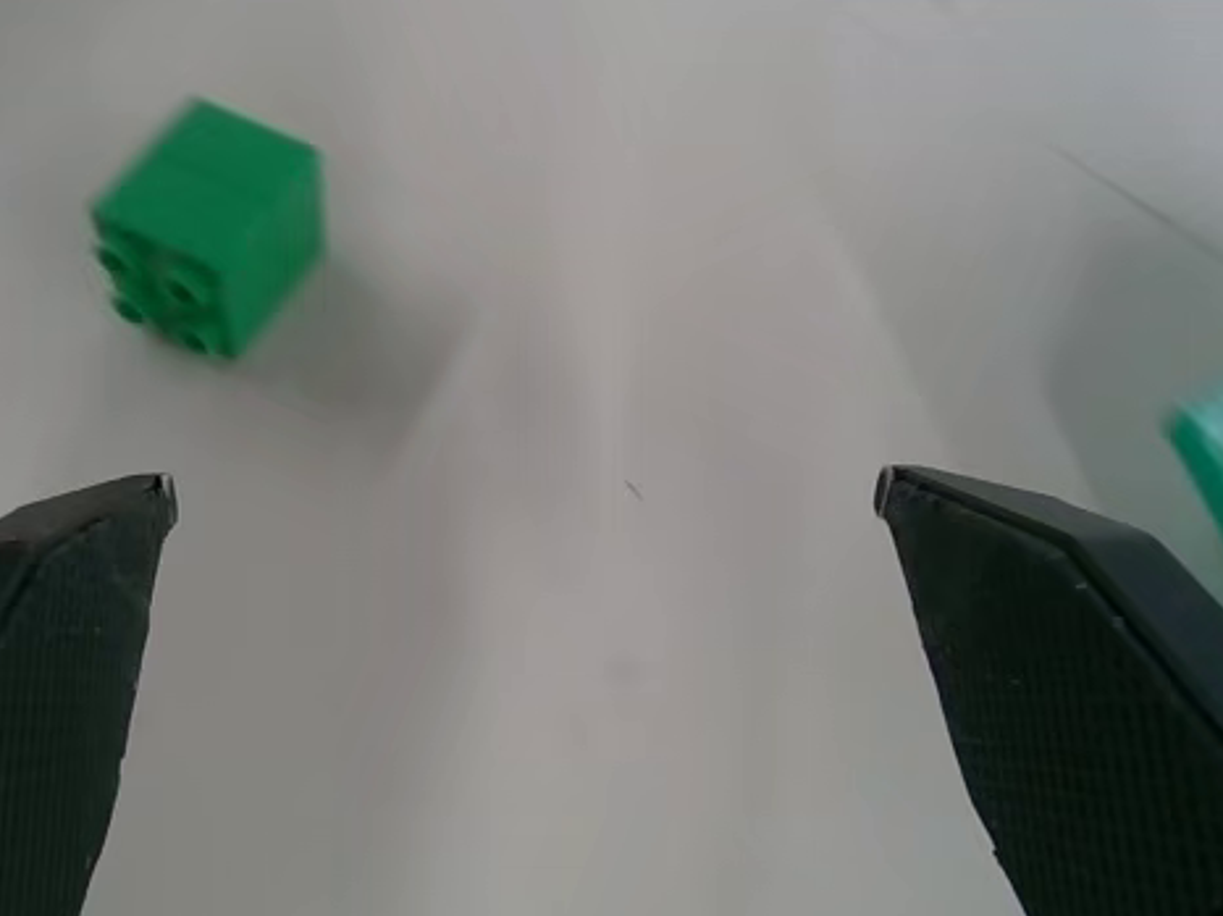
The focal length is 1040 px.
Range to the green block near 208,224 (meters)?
0.194 m
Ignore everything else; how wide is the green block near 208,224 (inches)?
1.6 in
